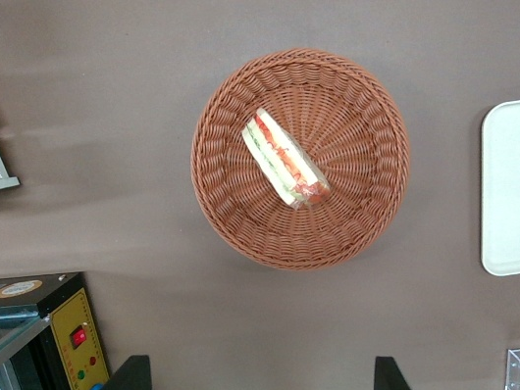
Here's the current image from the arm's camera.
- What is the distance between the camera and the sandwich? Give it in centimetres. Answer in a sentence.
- The distance between the lens and the sandwich is 46.5 cm.
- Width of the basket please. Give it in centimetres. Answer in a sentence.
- Measured across, the basket comes to 29.0 cm.
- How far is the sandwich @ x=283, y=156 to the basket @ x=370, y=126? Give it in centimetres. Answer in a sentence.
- The sandwich and the basket sit about 14.7 cm from each other.
